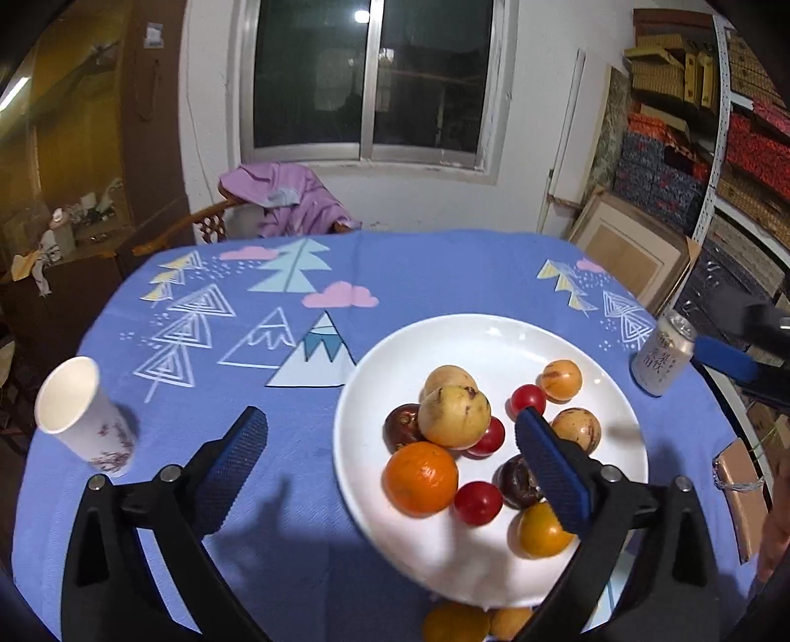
Which of the white plate at (489,340) and the orange at (419,476) is the camera farther from?
A. the orange
B. the white plate
B. the white plate

Does the width of the yellow-brown pear at (453,418) exceed 30 millimetres?
A. No
B. Yes
B. Yes

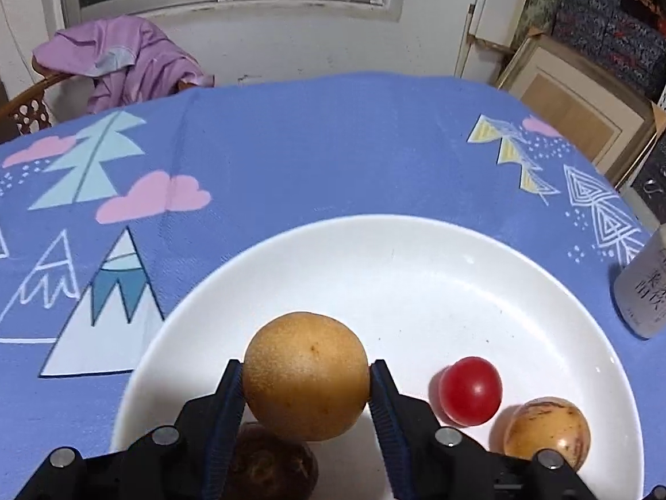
Which of the white plate at (426,249) and the tan pear at (305,376) is the camera farther from?
A. the white plate
B. the tan pear
A. the white plate

Does the width of the tan pear at (305,376) exceed 70 millimetres?
A. No
B. Yes
A. No

